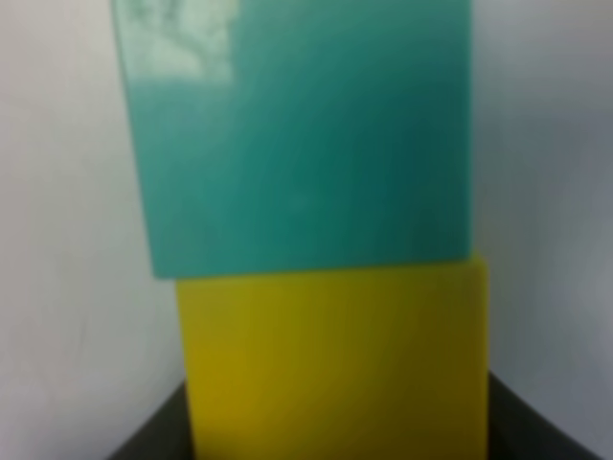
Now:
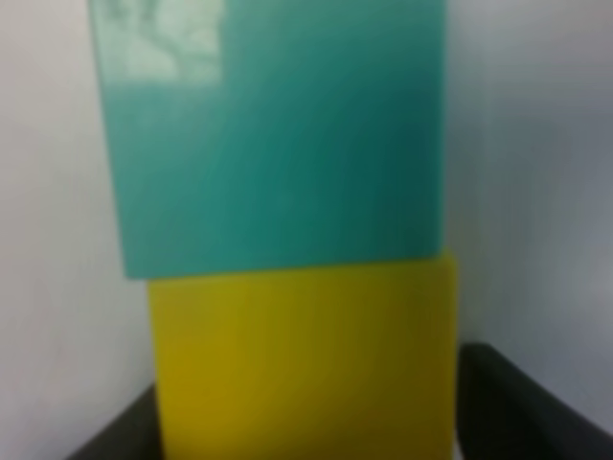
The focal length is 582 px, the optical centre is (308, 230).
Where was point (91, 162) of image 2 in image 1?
[116, 149]
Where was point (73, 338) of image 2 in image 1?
[92, 325]
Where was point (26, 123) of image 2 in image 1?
[53, 108]
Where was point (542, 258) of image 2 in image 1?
[563, 257]
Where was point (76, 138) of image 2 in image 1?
[102, 125]
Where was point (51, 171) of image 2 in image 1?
[76, 157]
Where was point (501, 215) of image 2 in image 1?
[523, 213]
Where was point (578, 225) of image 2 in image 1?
[599, 225]
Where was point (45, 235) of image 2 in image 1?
[68, 221]
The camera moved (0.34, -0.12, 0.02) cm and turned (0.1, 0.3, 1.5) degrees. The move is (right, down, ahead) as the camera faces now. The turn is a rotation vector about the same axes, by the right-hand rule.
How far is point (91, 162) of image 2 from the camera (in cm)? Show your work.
Match in image 1: (116, 149)
Lens distortion: small
Corrected for the turn = (116, 149) rotated by (-0.1, -0.3, -1.5) degrees = (111, 155)
Shift in x = 111 - 91 = 20 px
Pixels from centre = 111 - 308 = -197 px
Depth = (focal length * move right - pixels from centre * move ahead) / shift = (582 * 0.34 - (-197) * 0.02) / 20 = (197.88 - (-3.94)) / 20 = 201.82 / 20 = 10.1 cm
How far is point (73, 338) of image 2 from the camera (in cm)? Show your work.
Match in image 1: (92, 325)
Lens distortion: small
Corrected for the turn = (92, 325) rotated by (-0.1, -0.3, -1.5) degrees = (91, 332)
Shift in x = 91 - 73 = 18 px
Pixels from centre = 91 - 308 = -217 px
Depth = (focal length * move right - pixels from centre * move ahead) / shift = (582 * 0.34 - (-217) * 0.02) / 18 = (197.88 - (-4.34)) / 18 = 202.22 / 18 = 11.2 cm
